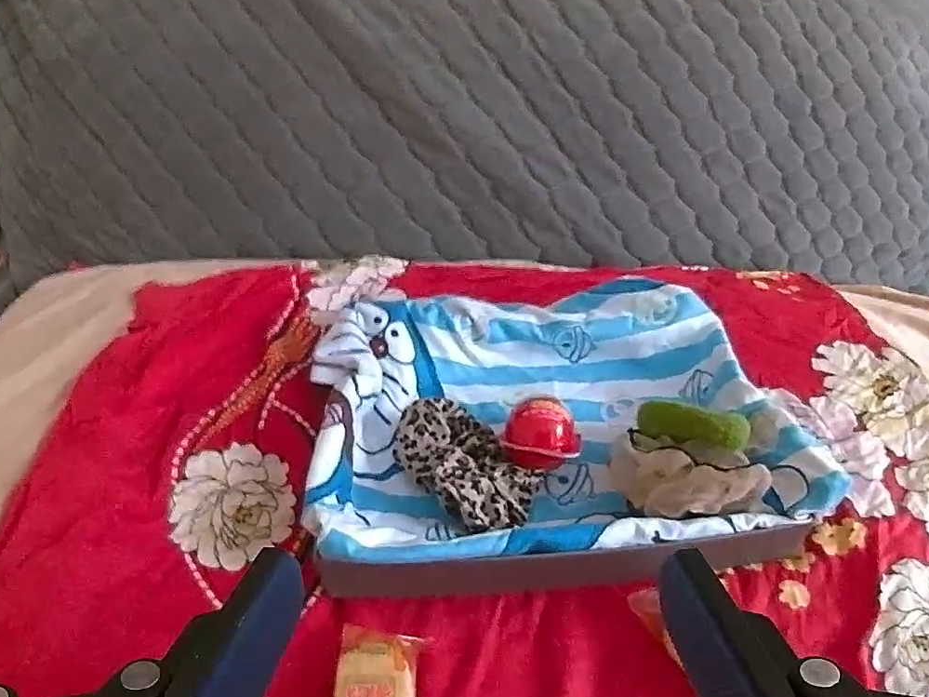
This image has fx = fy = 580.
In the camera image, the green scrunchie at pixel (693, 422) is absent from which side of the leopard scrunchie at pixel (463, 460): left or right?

Left

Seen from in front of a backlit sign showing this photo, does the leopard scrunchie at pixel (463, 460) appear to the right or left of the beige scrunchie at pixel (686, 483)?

Left

